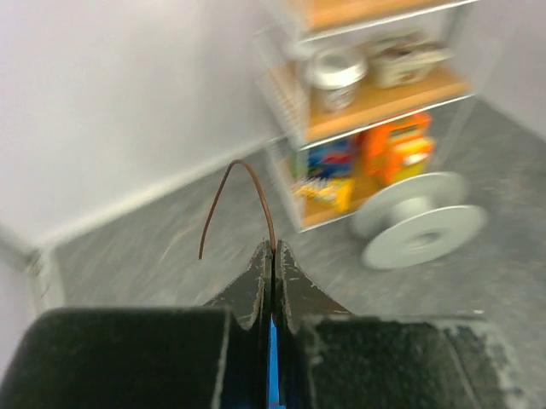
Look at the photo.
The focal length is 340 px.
Of the spot at pixel (141, 303) and the spot at pixel (167, 207), the more remote from the camera is the spot at pixel (167, 207).
Of the spot at pixel (229, 38) and the spot at pixel (293, 111), the more remote from the camera is the spot at pixel (229, 38).
Of the spot at pixel (32, 284) and the spot at pixel (307, 141), the more remote from the camera is the spot at pixel (32, 284).
The spot at pixel (46, 287) has a depth from the camera of 65.5 centimetres.
Measured point to point, the spot at pixel (229, 38) and the spot at pixel (141, 303) are 51.9 centimetres apart.
